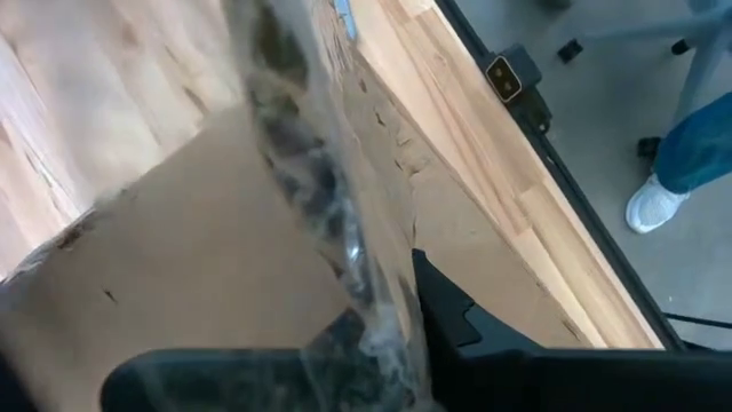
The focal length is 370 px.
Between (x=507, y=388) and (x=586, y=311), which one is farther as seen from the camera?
(x=586, y=311)

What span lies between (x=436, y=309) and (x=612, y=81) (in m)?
1.410

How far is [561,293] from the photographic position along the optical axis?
1.350ft

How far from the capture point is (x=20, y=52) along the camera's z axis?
0.441 metres

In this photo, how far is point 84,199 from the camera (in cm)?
42.3

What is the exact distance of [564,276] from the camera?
41.4 centimetres

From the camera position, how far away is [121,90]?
1.440 ft

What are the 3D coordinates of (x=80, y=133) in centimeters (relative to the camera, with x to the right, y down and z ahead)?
(-34.0, -9.0, 43.2)

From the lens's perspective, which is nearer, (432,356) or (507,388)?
(507,388)

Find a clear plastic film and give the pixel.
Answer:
(326, 218)

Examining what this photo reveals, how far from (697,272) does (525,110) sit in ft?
3.637

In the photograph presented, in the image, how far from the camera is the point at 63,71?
0.440m

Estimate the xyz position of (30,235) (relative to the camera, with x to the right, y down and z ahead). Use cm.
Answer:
(-38.8, 3.0, 41.9)

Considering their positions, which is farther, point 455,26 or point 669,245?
point 669,245

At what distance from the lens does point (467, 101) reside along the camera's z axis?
0.436 metres

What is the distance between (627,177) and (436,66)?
3.302 feet

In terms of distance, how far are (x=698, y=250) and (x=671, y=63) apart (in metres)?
0.595

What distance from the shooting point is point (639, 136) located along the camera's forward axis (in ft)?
3.781
